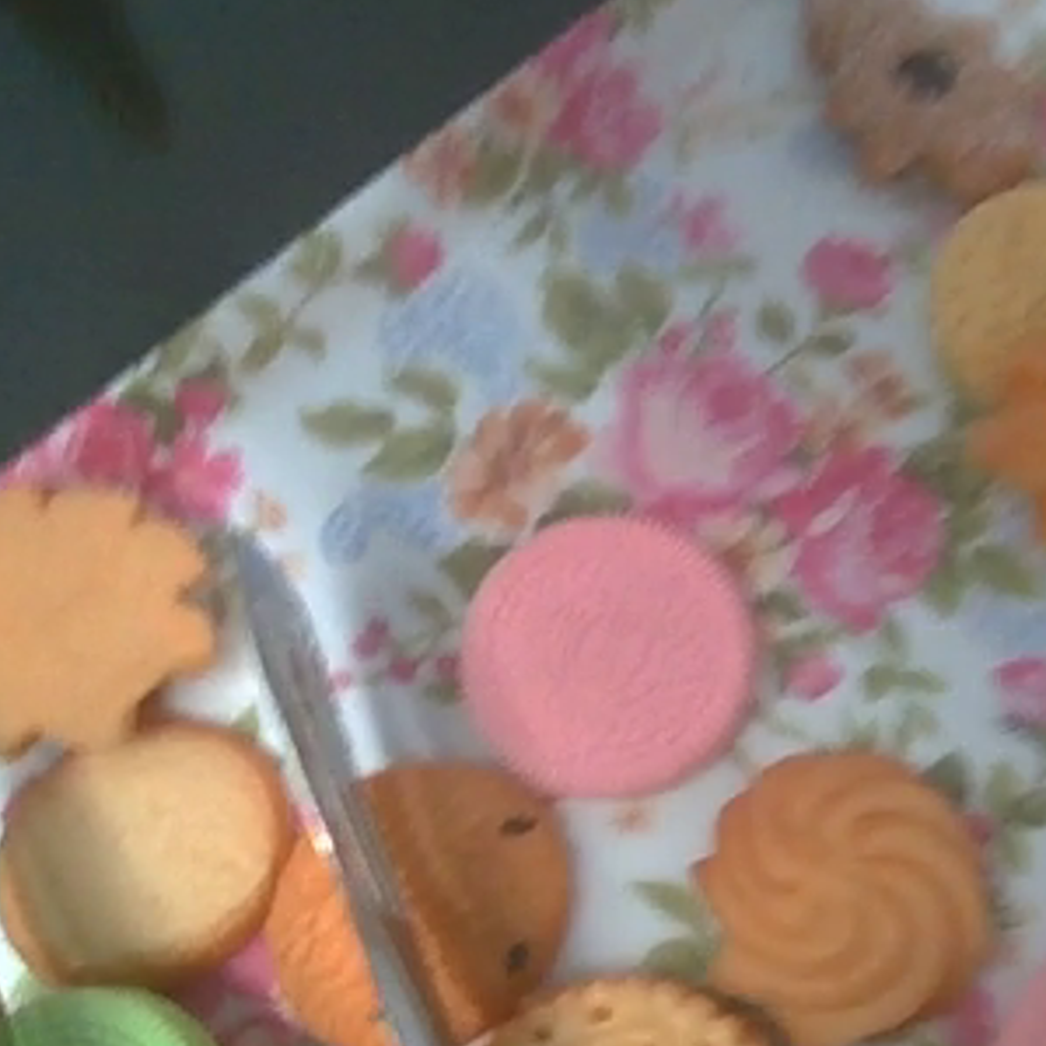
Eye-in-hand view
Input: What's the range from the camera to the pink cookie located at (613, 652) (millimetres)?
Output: 229 millimetres.
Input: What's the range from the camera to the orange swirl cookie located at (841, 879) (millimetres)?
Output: 208 millimetres.
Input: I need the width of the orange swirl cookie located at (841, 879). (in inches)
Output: 1.5 inches.
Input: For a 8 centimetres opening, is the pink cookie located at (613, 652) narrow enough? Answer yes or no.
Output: Yes.
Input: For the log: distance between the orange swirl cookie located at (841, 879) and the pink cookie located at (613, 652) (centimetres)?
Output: 4.8 centimetres.
